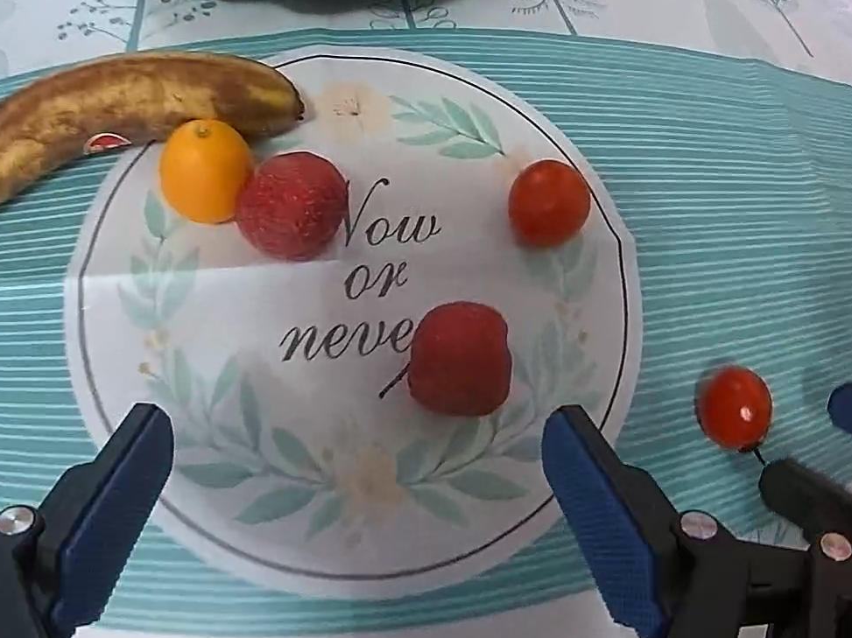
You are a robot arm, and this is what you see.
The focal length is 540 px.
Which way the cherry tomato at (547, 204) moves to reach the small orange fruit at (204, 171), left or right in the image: left.
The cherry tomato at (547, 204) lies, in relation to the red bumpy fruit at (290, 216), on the right side of it in the image.
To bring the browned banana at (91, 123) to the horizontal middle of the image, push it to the right.
